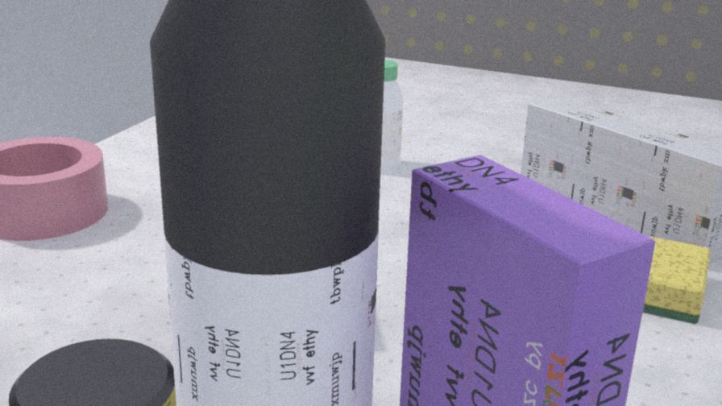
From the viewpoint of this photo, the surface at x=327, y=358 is 13 inches away.
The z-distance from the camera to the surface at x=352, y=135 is 12 inches.
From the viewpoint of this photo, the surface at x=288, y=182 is 12 inches away.
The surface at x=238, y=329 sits 13 inches from the camera.
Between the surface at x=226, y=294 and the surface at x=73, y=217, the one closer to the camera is the surface at x=226, y=294.
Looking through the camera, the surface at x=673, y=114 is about 40 inches away.
